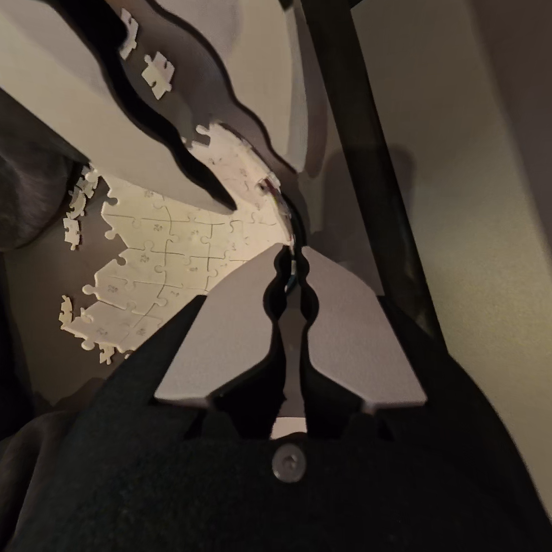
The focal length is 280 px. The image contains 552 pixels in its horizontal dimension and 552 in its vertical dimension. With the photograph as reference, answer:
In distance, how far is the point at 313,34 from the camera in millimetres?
162

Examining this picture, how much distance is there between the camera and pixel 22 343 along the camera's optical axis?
0.43 m

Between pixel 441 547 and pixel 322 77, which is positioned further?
pixel 322 77

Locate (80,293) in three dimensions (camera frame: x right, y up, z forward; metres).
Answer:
(-0.223, -0.020, 0.334)

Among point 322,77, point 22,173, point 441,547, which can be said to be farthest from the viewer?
point 22,173

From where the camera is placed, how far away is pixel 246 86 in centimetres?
8.4

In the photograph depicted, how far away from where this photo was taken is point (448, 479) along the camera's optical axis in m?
0.05

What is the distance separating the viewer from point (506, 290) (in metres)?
0.13

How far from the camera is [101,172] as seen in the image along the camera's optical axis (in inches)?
6.83

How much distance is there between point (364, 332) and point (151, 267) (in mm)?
159

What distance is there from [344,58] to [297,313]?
0.512 ft

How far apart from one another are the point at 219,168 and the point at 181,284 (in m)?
0.08

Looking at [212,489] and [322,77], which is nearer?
[212,489]

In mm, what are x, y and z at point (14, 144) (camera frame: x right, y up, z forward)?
(-199, 101, 224)

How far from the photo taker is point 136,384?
0.223 ft

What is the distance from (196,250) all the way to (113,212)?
0.176 ft

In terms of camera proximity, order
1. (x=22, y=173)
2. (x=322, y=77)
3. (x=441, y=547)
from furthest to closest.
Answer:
(x=22, y=173)
(x=322, y=77)
(x=441, y=547)

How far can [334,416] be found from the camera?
73 mm

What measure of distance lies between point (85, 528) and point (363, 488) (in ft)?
0.14

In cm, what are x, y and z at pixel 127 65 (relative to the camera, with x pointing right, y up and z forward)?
(-13.0, 18.4, 24.9)

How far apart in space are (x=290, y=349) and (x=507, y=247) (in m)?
0.14

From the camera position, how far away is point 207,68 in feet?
0.67

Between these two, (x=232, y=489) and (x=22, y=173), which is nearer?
(x=232, y=489)
